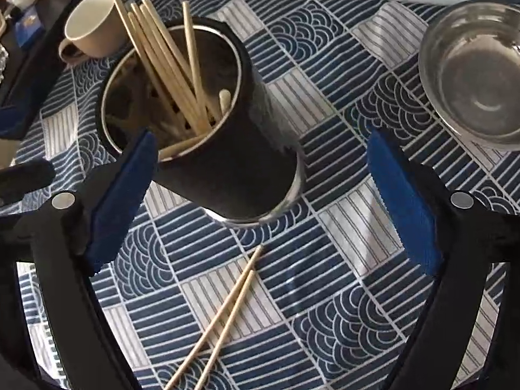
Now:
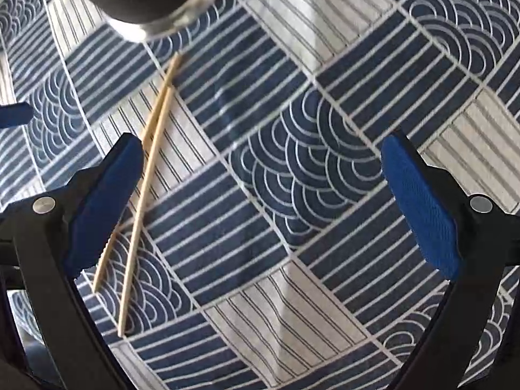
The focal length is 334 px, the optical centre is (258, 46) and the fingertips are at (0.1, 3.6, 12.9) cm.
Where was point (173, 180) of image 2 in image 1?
[247, 331]
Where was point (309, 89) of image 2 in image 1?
[356, 286]
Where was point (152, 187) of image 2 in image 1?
[230, 333]
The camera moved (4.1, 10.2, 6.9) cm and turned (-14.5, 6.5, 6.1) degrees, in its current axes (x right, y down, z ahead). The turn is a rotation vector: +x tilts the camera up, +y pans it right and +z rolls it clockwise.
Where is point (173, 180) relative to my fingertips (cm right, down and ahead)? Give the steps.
Same point in image 1: (247, 331)
Lens distortion: too large to triangulate
Depth by eye ≈ 19.4 cm
Right of the camera ≈ -5.3 cm
Down from the camera ≈ 8.5 cm
From the fingertips = (right, down, depth) - fingertips = (-5.3, 8.5, 19.4) - (0.1, 3.6, 12.9) = (-5.4, 4.9, 6.5) cm
Between the fingers? no
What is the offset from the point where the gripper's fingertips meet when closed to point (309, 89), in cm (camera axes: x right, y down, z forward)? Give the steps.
Same point in image 1: (356, 286)
Lens distortion: too large to triangulate
Depth by eye ≈ 19.5 cm
Right of the camera = (x - centre x) · depth / focal length = (309 - 258) · 19.5 / 334 = 3.0 cm
Down from the camera = (y - centre y) · depth / focal length = (89 - 46) · 19.5 / 334 = 2.5 cm
From the fingertips = (right, down, depth) - fingertips = (3.0, 2.5, 19.5) - (0.1, 3.6, 12.9) = (2.9, -1.1, 6.6) cm
Between the fingers? no
